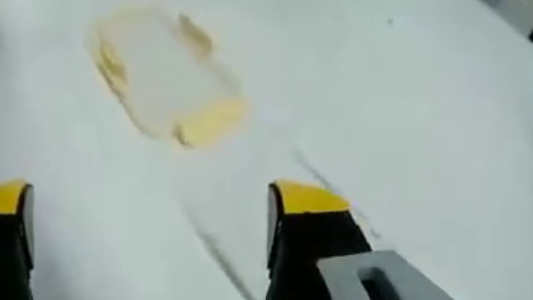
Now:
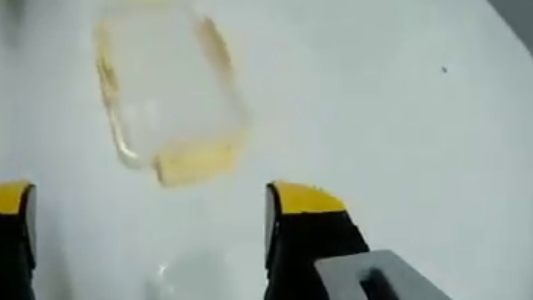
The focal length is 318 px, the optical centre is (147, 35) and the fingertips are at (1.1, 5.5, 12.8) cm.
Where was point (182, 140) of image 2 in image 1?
[189, 113]
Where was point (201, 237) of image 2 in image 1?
[225, 183]
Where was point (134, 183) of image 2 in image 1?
[158, 150]
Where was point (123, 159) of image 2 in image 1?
[145, 133]
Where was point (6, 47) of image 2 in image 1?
[10, 66]
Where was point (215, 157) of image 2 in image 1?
[223, 120]
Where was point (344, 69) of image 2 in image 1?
[307, 39]
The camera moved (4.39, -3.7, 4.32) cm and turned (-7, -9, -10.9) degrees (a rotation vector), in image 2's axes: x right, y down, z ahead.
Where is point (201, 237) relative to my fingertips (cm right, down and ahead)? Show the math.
Match in image 1: (225, 183)
Lens distortion: too large to triangulate
Estimated depth ≈ 17.7 cm
Right of the camera ≈ 3.6 cm
Down from the camera ≈ 13.3 cm
From the fingertips = (right, down, depth) − fingertips = (3.6, 13.3, 17.7) − (1.1, 5.5, 12.8) = (2.5, 7.8, 4.9) cm
Would closing now pinch that exact spot? no
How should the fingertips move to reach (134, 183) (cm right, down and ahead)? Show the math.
Match in image 1: (158, 150)
Lens distortion: too large to triangulate
Estimated depth ≈ 20.5 cm
Right of the camera ≈ -0.9 cm
Down from the camera ≈ 10.3 cm
From the fingertips = (right, down, depth) − fingertips = (-0.9, 10.3, 20.5) − (1.1, 5.5, 12.8) = (-2.0, 4.8, 7.7) cm
Would closing now pinch that exact spot? no
